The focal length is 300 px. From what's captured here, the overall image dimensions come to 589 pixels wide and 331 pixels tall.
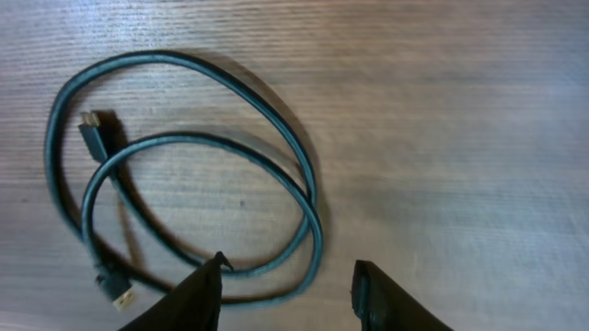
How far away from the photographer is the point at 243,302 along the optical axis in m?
0.200

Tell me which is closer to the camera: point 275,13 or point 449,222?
point 275,13

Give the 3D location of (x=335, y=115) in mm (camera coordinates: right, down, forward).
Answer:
(20, -23, 138)

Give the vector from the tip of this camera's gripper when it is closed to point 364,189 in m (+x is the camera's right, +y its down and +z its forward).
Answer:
(0.038, -0.022, 0.058)

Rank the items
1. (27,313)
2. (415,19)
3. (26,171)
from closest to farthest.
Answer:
(415,19) < (26,171) < (27,313)

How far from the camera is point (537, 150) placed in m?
0.133

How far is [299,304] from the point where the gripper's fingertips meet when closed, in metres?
0.116

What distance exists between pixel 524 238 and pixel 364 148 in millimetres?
98

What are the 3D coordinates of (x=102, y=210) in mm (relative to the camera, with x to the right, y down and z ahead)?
(-115, 28, 180)

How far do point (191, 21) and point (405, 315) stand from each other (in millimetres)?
132

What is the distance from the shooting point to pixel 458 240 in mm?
159

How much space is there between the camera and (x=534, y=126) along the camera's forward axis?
0.423ft

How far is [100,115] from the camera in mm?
153

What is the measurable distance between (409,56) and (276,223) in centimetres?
10.7

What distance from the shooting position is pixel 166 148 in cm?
15.6

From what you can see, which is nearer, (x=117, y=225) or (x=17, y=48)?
(x=17, y=48)

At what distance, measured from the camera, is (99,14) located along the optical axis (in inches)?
5.16

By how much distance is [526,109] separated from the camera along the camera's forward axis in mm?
126

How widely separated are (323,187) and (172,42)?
9.9 centimetres

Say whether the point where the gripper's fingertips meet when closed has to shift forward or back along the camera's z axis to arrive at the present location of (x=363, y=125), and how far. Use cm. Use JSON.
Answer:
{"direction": "forward", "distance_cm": 4.4}

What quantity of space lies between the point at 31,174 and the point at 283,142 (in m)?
0.154

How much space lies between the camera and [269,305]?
0.646ft

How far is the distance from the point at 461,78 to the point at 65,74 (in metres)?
0.184

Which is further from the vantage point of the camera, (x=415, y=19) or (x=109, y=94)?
(x=109, y=94)

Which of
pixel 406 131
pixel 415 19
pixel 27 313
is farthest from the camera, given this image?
pixel 27 313

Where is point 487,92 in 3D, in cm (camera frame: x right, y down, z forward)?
(8.3, -3.1, 12.5)

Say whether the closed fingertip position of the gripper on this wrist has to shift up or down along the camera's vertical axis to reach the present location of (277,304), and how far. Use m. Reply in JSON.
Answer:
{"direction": "down", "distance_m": 0.057}
